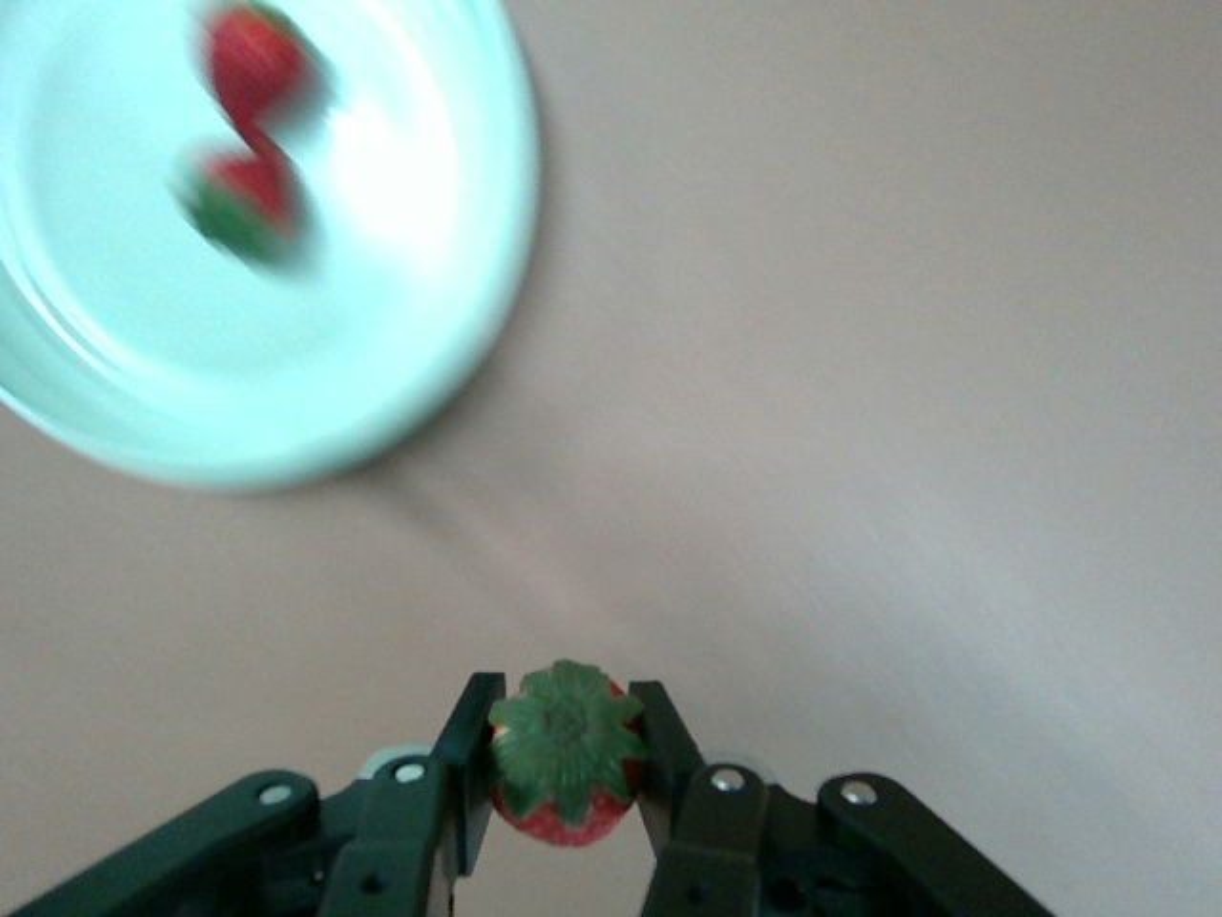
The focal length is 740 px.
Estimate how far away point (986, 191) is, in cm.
24.6
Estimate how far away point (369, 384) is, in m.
0.241
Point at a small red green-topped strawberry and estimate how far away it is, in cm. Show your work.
Pixel: (239, 201)
Edges: (240, 153), (240, 256)
Apparent span = 256 − 153 = 103 px
Real span ≈ 3.0 cm
Distance from the camera = focal length × real span / apparent span = 740 × 3.0 / 103 = 21.6 cm
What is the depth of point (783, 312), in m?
0.251
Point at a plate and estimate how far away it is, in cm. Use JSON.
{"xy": [193, 367], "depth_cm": 24.6}
